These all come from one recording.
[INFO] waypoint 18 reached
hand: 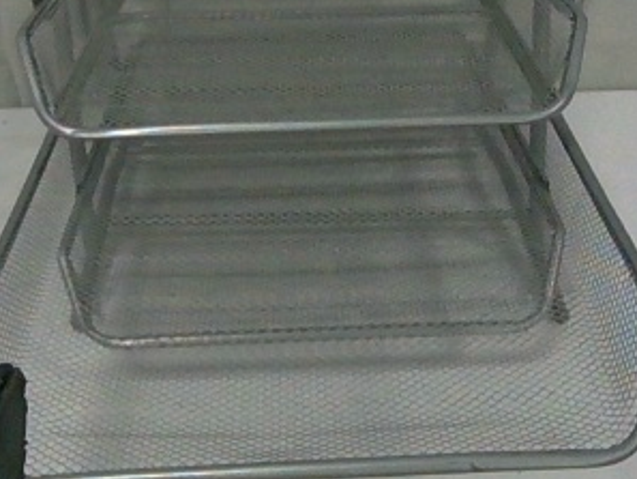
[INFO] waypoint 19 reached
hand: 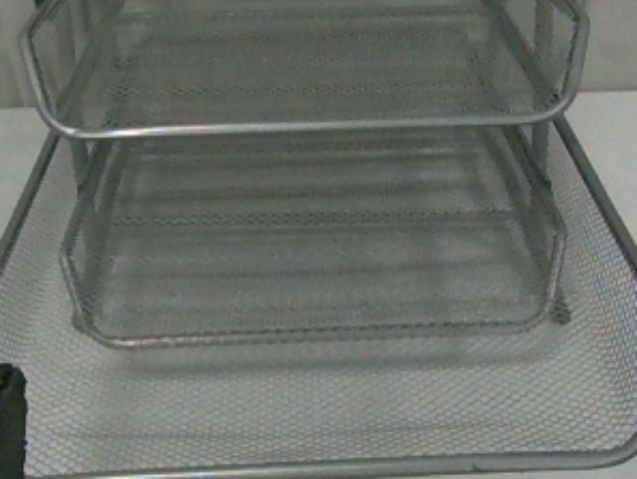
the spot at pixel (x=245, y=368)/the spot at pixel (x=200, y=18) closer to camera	The spot at pixel (x=245, y=368)
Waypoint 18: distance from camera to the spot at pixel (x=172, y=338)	0.459m
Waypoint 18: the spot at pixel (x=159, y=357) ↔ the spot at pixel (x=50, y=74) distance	0.163m
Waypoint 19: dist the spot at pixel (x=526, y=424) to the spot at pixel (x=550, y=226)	0.156m
